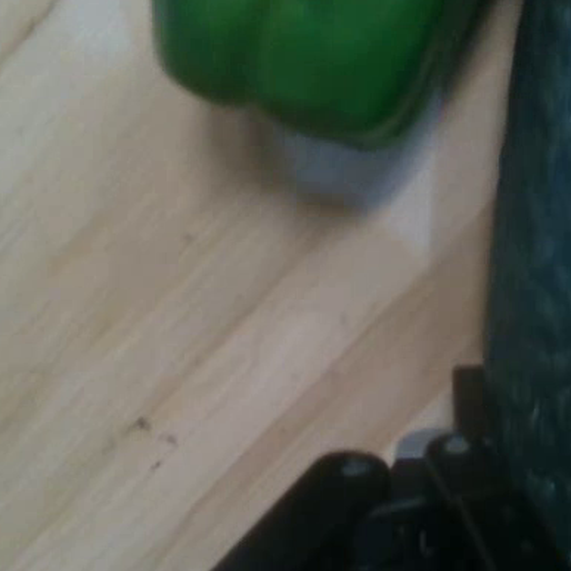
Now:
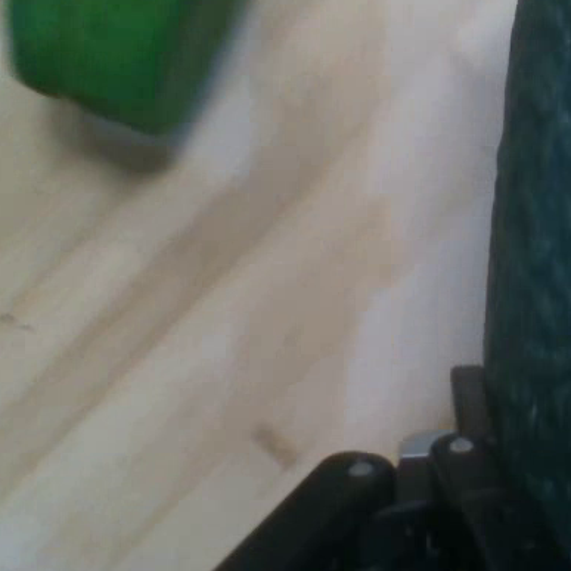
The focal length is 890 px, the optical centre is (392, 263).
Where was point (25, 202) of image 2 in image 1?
[167, 251]
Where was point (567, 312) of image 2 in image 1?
moved
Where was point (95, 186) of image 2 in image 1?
[270, 228]
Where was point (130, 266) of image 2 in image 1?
[322, 351]
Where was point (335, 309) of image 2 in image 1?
out of view
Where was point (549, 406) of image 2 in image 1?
moved
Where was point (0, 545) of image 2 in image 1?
out of view
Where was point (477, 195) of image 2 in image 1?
out of view
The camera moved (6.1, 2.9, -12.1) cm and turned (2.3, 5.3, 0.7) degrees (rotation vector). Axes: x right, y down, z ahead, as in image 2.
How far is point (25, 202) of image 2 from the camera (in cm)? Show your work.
In image 1: (167, 251)
Lens distortion: small
With the camera's turn undone = (167, 251) rotated by (-2.3, -5.3, -0.7) degrees = (77, 290)
Disparity in y = 290 - 202 = 88 px
Pixels from centre = 290 - 263 = 27 px
Depth = (focal length · move down - pixels from centre · move ahead) / disparity = (890 · 2.9 - 27 · (-12.1)) / 88 = (2581 - (-326.7)) / 88 = 2907.7 / 88 = 33.0 cm
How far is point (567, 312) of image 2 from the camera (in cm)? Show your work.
In image 1: it moved, so can't triangulate
Estimated depth ≈ 16.0 cm
